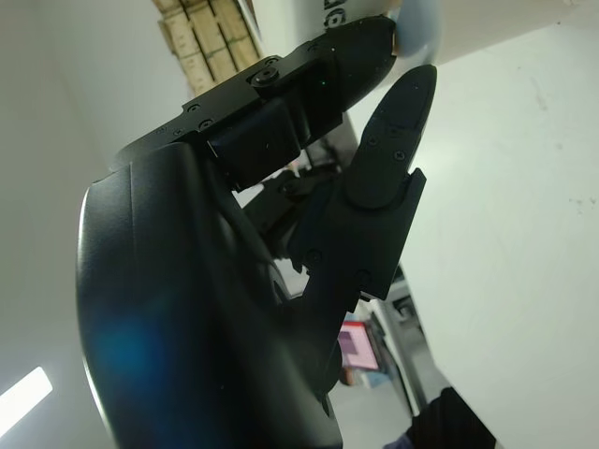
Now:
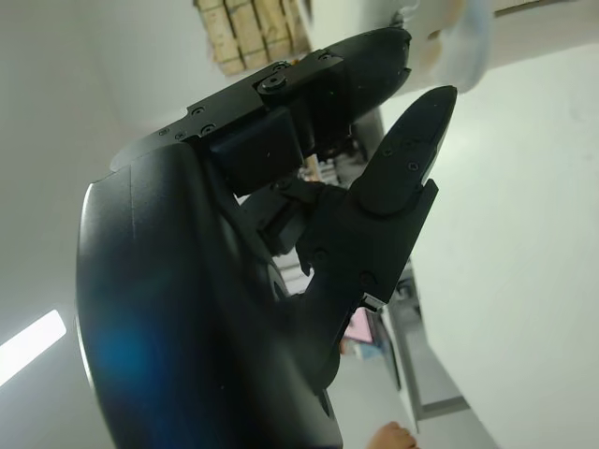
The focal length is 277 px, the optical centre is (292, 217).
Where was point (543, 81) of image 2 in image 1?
[507, 73]
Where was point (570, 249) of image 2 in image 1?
[563, 239]
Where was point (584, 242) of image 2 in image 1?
[576, 229]
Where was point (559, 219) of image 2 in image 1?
[546, 209]
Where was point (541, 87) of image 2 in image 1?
[506, 79]
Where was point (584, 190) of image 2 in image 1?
[567, 175]
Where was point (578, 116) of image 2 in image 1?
[548, 100]
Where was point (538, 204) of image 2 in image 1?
[522, 197]
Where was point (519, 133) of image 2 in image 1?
[492, 128]
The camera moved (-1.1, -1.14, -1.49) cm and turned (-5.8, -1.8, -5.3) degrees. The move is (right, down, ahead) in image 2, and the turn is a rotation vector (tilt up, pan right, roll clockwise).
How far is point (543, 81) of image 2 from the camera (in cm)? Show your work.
In image 1: (507, 73)
Lens distortion: small
Without the rotation = (507, 73) rotated by (5.8, 1.8, 5.3) degrees = (549, 54)
Disparity in y = 54 − 81 = -27 px
Pixels from centre = 54 − 217 = -163 px
Depth = (focal length × move down − pixels from centre × move ahead) / disparity = (277 × (-1.14) − (-163) × (-1.49)) / (-27) = (-315.78 − 242.87) / (-27) = -558.65 / (-27) = 20.7 cm
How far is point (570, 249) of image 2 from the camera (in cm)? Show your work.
In image 1: (563, 239)
Lens distortion: small
Without the rotation = (563, 239) rotated by (5.8, 1.8, 5.3) degrees = (576, 237)
Disparity in y = 237 − 249 = -12 px
Pixels from centre = 237 − 217 = 20 px
Depth = (focal length × move down − pixels from centre × move ahead) / disparity = (277 × (-1.14) − 20 × (-1.49)) / (-12) = (-315.78 − (-29.8)) / (-12) = -285.98 / (-12) = 23.8 cm
